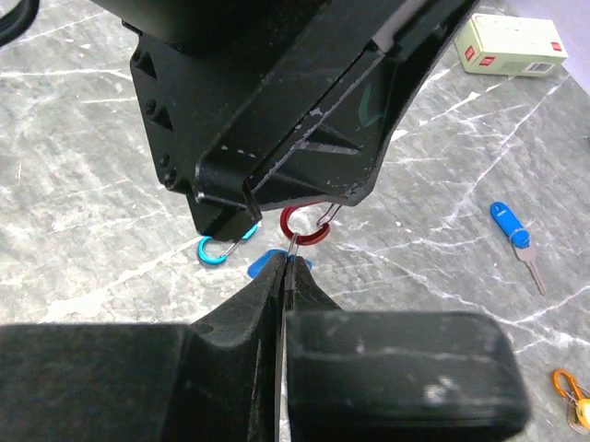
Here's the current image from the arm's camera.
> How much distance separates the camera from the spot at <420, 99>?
The range from the camera to the spot at <420, 99> is 37.0 cm.
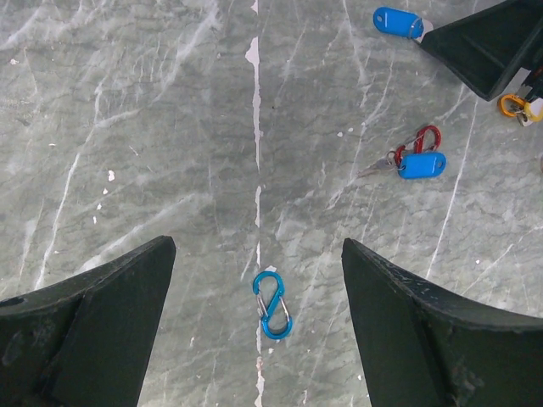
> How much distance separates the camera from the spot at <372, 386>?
The range from the camera to the spot at <372, 386> is 10.7 cm.
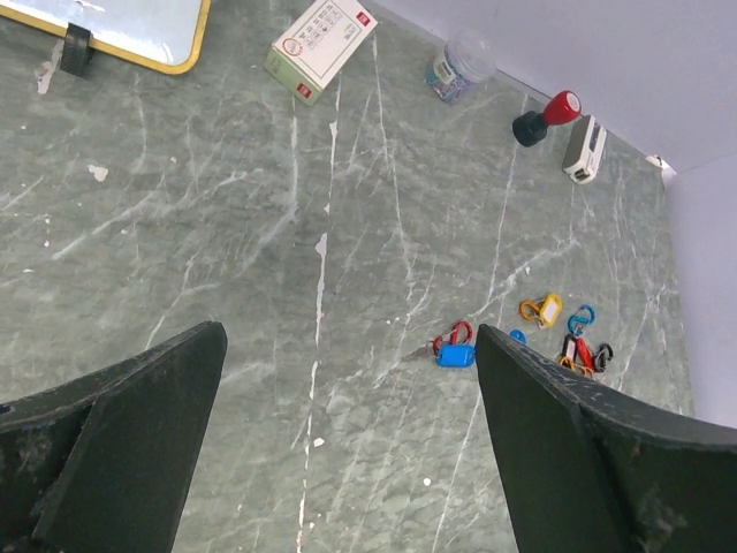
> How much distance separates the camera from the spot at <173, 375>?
The range from the camera to the spot at <173, 375> is 11.1 cm.
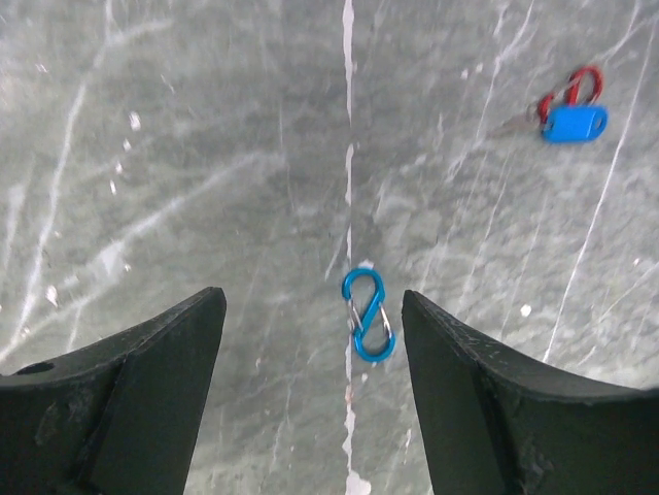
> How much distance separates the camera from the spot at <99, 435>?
The range from the camera to the spot at <99, 435> is 7.4 cm.
